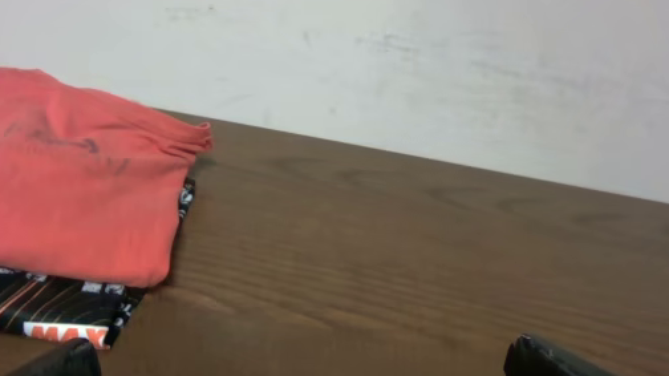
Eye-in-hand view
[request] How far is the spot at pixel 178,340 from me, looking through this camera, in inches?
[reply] 11.0 inches or so.
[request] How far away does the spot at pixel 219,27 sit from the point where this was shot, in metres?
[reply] 0.548 metres from the camera.
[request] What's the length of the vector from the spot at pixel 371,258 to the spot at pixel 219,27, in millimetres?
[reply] roughly 355 millimetres
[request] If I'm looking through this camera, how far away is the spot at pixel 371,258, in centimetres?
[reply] The depth is 40.7 centimetres.
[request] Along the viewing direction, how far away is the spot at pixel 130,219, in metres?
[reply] It's roughly 0.309 metres from the lens.
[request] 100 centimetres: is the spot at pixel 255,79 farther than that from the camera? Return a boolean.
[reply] False
